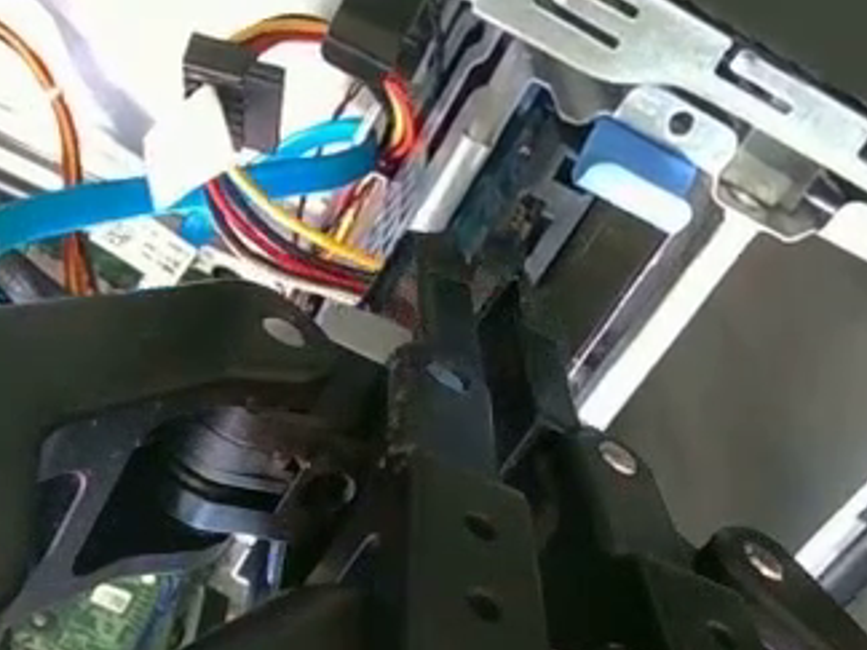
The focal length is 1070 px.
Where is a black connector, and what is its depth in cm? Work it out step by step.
Position in the image: (226, 68)
Edges: (184, 88), (283, 98)
Span in pixels = sqrt((283 - 184)^2 + (98 - 88)^2) = 100 px
Real span ≈ 1.5 cm
Distance from the camera = focal length * real span / span in pixels = 1070 * 1.5 / 100 = 16.1 cm
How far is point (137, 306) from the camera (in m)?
0.102
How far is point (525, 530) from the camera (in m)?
0.093
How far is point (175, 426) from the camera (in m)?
0.103
